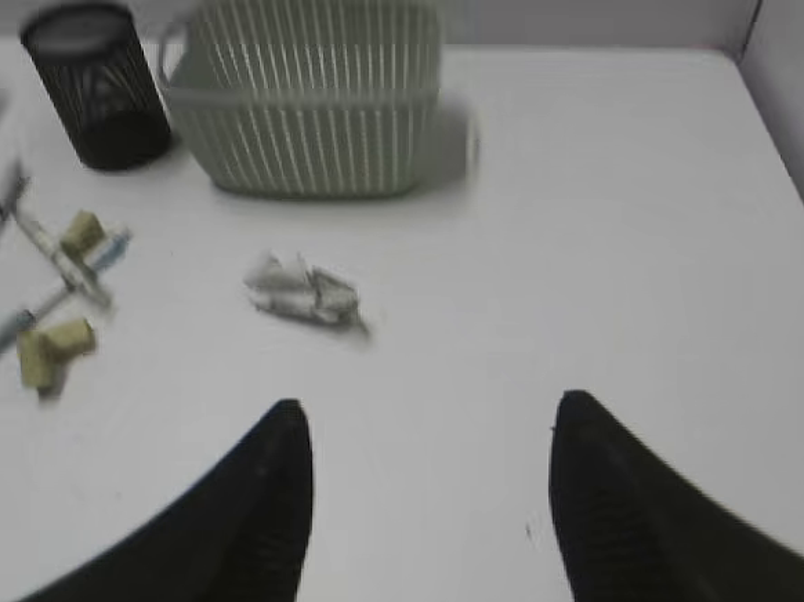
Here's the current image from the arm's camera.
Question: How deep is the erasers seen at (x=51, y=352) relative to the fingertips, in the gripper's pointing direction?
Answer: 28.6 cm

Question: Operator check: the erasers seen at (x=51, y=352) left or right of TCP?
Answer: Left

